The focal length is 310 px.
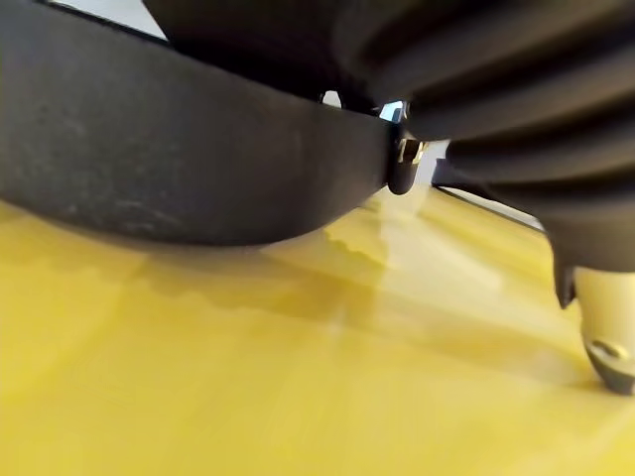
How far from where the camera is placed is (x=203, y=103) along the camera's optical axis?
0.289 feet

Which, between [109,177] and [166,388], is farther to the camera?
[109,177]

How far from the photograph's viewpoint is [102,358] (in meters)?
0.091

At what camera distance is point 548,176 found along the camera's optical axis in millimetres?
69

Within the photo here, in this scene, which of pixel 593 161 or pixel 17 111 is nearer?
pixel 593 161

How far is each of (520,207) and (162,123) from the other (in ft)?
0.342

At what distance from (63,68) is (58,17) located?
15mm

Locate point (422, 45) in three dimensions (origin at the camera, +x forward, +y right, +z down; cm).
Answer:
(6.5, 2.0, -4.4)

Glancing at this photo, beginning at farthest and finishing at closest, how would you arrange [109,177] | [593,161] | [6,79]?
[109,177] > [6,79] > [593,161]

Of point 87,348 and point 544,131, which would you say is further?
point 87,348

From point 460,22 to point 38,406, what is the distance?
12.0cm

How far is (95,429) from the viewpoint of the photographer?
7.0 cm

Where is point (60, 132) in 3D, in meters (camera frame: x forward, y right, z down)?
(0.103, -0.088, -0.041)

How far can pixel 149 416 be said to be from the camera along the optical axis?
0.076m

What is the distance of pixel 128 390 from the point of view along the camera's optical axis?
0.080 metres

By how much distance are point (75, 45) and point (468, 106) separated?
0.307 feet

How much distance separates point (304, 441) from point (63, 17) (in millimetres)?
117

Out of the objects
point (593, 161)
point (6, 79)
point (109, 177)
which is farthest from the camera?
point (109, 177)

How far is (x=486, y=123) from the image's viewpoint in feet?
0.221

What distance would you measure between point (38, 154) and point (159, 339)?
0.072 meters

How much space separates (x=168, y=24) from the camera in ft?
0.357

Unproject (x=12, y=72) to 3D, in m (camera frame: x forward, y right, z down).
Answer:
(0.081, -0.083, -0.049)

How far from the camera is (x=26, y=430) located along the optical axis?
0.215 ft
